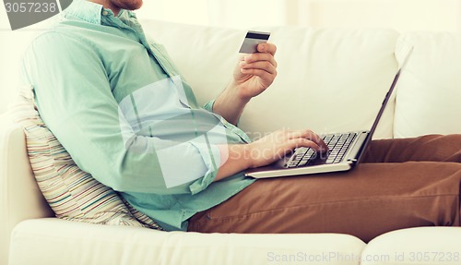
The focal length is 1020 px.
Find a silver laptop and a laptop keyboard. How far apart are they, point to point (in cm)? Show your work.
Silver laptop: pixel (334, 157), depth: about 226.6 cm
Laptop keyboard: pixel (328, 158), depth: about 227.0 cm
Gap in the image plane: about 1.2 cm
Depth gap = 227.0 - 226.6 = 0.4 cm
Total distance = sqrt(gap in the image plane^2 + depth gap^2) = sqrt(1.2^2 + 0.4^2) = 1.3 cm
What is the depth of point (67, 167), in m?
2.29
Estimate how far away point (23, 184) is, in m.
2.26
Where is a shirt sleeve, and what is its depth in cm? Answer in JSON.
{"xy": [100, 124], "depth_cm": 217.6}
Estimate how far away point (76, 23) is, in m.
2.41
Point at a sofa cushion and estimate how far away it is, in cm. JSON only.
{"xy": [302, 78], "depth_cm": 280.6}
